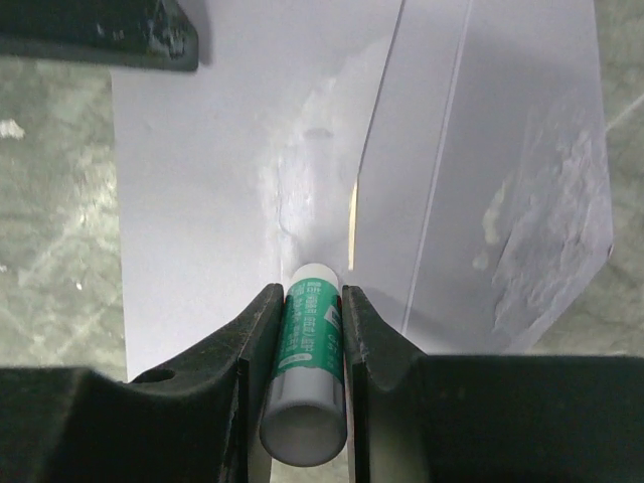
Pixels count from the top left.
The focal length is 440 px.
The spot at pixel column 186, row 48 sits 12.8 cm from the camera.
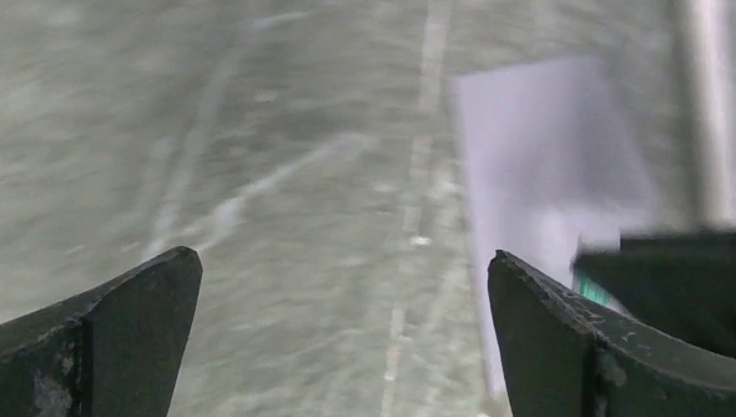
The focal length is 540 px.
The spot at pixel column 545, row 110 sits 37.4 cm from the camera.
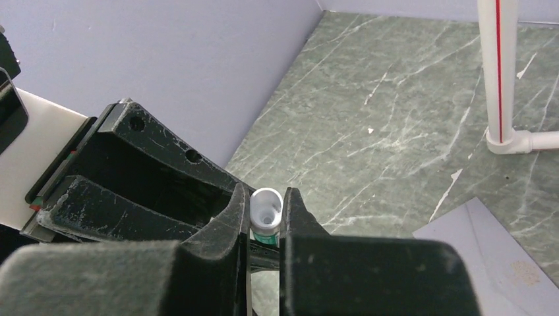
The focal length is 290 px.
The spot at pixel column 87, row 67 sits 53.2 cm from the camera.
